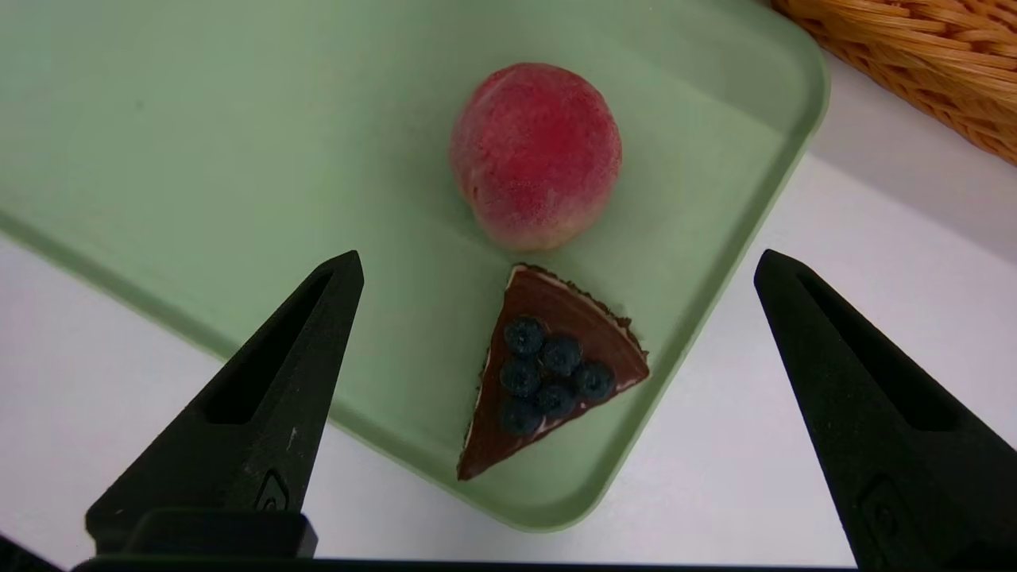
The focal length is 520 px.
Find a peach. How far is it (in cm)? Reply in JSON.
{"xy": [537, 154], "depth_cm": 17.7}
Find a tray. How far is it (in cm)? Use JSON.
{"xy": [158, 119], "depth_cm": 25.2}
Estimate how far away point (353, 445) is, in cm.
25.8
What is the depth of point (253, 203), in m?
0.253
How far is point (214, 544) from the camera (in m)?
0.055
